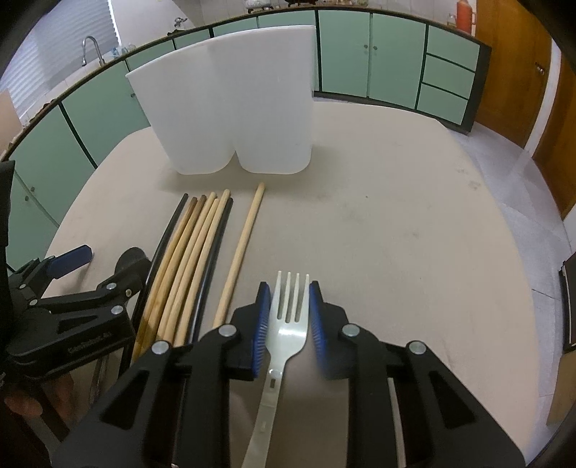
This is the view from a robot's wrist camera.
Query: Let me know whether the spot at (310,49) is farther from the camera than 200 millimetres. (yes/no)
Result: no
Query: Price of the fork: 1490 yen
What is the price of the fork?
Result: The fork costs 1490 yen.
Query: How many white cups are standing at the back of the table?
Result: Two cups.
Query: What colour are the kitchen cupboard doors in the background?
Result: The cupboard doors are pale green.
Query: Which lies at the greater depth: the fork at (288,338) or the tabletop at (396,223)?
Result: the tabletop
Query: Given the spot at (469,278) and the spot at (223,150), return the one closer to the camera.
Result: the spot at (469,278)
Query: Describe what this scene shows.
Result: A table in a kitchen holds some cups, a row of thin sticks and a fork. Black gripper parts reach in from the bottom and left of the view. Behind the table are kitchen cupboards and a counter with a sink tap.
Query: The spot at (340,325) is how far from the camera? No need to be exact.
Result: 85 millimetres
